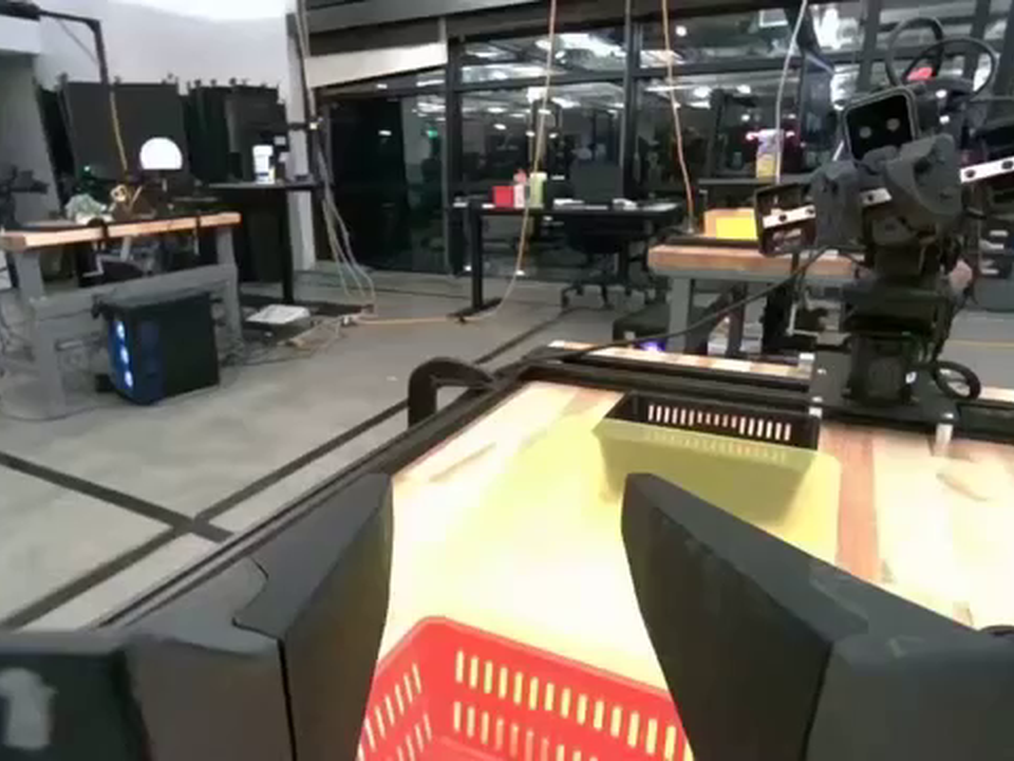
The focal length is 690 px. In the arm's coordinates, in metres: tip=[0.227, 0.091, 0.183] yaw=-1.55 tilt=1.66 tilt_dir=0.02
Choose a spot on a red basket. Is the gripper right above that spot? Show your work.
Red basket: pixel (480, 698)
Where the gripper would land: below the picture
Error right in the picture ≈ 0.001 m
Error up in the picture ≈ 0.142 m
Picture right, in the arm's axes = (cos(yaw), sin(yaw)) = (cos(-1.55), sin(-1.55)) = (0.021, -1.000)
Picture up, in the arm's axes = (-sin(yaw), cos(yaw)) = (1.000, 0.021)
Move = error right × picture right + error up × picture up = 0.001 × (0.021, -1.000) + 0.142 × (1.000, 0.021) = (0.142, 0.002) m
Goal = tip + move = (0.227, 0.091) + (0.142, 0.002) = (0.369, 0.093) m
Distance to move = √(0.142² + 0.002²) = 0.142 m
Lined up (within 0.02 m)? 0.142 ≥ 0.02, so no
